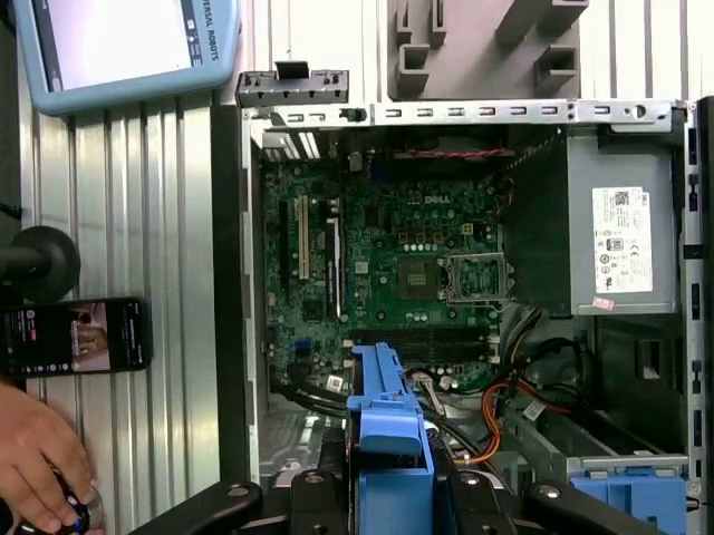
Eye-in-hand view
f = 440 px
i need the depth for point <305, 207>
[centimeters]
45.0
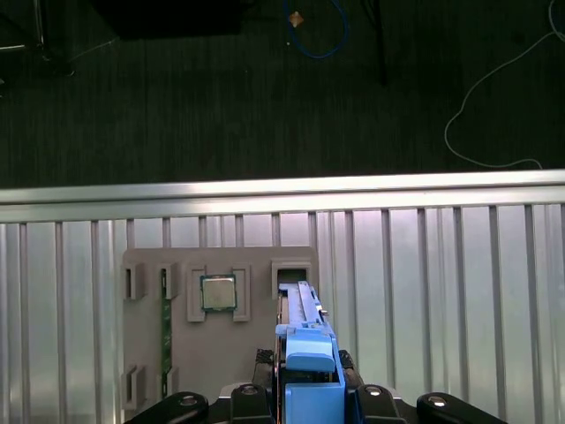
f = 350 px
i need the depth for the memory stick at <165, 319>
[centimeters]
35.2
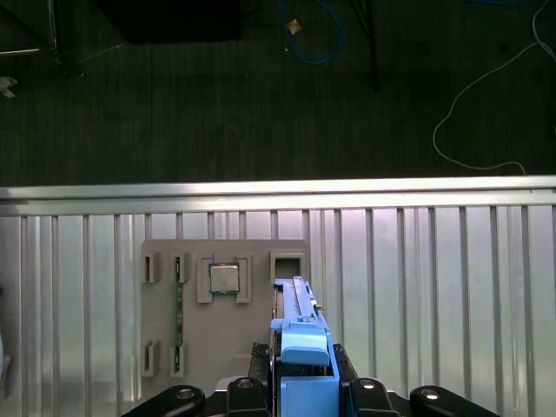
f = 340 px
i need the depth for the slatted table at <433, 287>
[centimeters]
43.0
